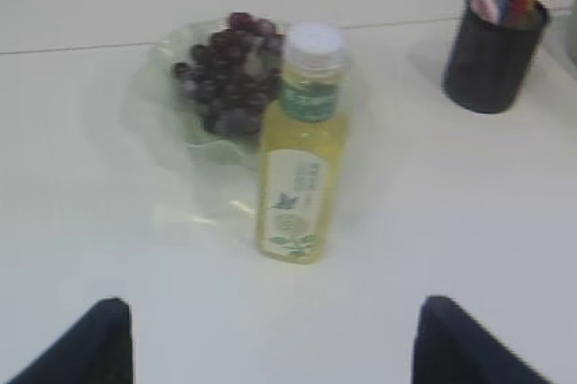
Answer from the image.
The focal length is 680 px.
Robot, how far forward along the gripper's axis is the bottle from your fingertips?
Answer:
345 mm
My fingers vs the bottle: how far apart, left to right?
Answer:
right 25 mm
